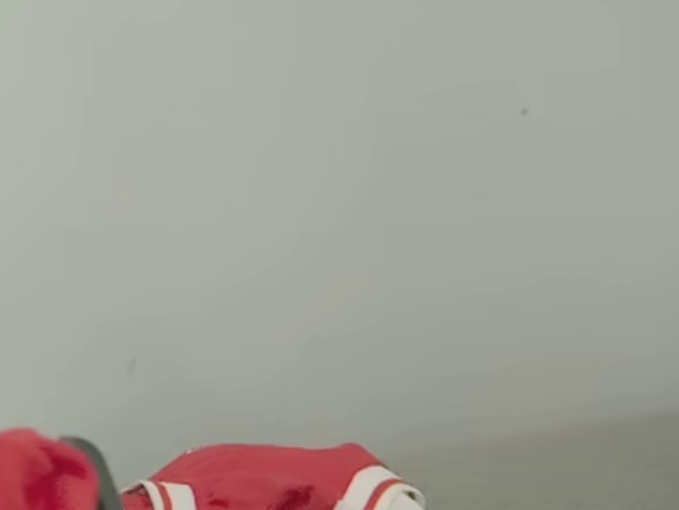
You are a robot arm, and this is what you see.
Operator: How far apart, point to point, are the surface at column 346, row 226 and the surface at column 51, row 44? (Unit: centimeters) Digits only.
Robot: 30.4
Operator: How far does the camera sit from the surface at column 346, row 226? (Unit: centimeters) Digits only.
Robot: 79.8
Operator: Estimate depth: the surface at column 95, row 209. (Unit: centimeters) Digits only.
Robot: 68.8
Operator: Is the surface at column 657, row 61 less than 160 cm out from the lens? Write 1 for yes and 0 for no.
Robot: 1
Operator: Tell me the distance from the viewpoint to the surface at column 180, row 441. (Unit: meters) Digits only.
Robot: 0.771
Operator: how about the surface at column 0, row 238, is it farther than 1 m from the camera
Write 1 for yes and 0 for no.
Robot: 0
